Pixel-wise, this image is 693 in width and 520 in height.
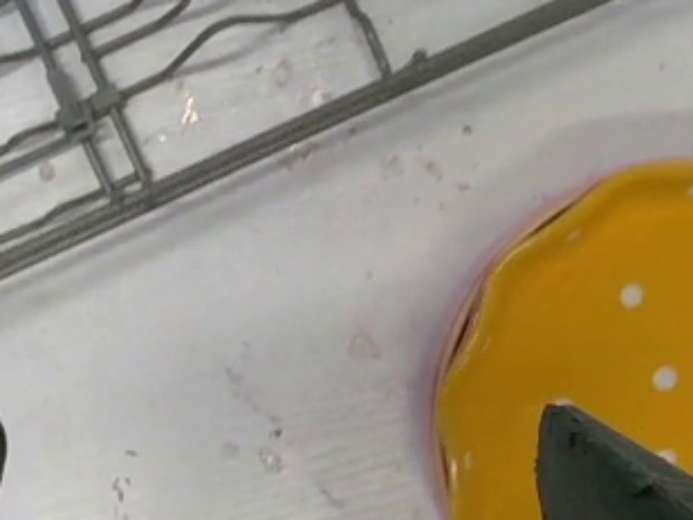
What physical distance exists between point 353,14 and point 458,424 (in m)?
0.162

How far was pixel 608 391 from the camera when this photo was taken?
348mm

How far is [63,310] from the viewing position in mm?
381

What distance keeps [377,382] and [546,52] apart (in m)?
0.147

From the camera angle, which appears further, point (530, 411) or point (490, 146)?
point (490, 146)

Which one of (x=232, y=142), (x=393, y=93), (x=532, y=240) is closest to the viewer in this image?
(x=532, y=240)

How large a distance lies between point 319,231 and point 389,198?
3.1 cm

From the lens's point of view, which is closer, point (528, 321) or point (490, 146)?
point (528, 321)

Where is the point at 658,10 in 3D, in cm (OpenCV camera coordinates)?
(12.3, -9.8, 39.5)

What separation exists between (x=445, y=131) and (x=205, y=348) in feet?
0.422

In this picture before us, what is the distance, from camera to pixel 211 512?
1.274 ft

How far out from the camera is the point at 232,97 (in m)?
0.384

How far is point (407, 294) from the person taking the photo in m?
0.391

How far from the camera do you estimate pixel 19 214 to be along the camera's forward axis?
37.9 centimetres

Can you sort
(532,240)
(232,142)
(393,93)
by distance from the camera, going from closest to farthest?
(532,240), (393,93), (232,142)

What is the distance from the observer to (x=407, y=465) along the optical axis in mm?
393

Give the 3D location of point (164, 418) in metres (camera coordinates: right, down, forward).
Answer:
(-0.074, 0.064, 0.386)

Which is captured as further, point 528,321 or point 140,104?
point 140,104

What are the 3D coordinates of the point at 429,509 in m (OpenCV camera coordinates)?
(0.033, 0.102, 0.395)

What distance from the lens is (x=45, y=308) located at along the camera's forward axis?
0.381 meters

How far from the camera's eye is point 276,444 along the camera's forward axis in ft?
1.277

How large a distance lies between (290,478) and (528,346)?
114 millimetres

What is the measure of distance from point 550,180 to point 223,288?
0.137 m
